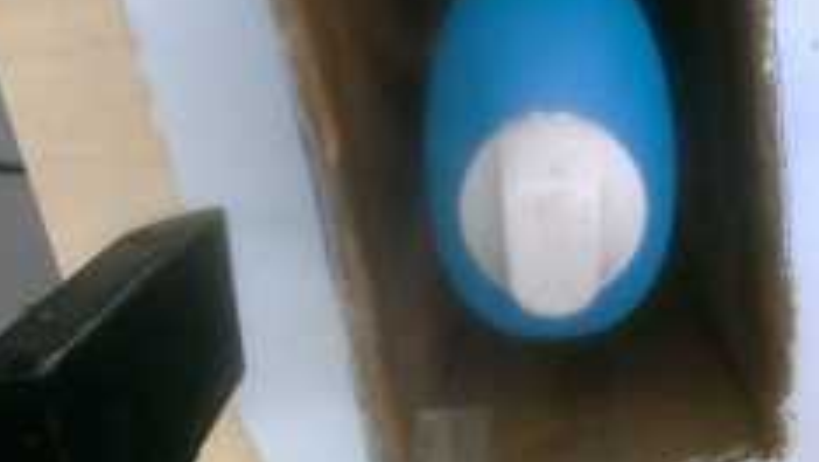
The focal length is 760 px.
the white cap measured width = 32 millimeters.
Euclidean the cardboard box near (694, 355)–the blue bottle near (547, 134) = 113 millimeters.
closest to lens, the blue bottle or the cardboard box = The blue bottle.
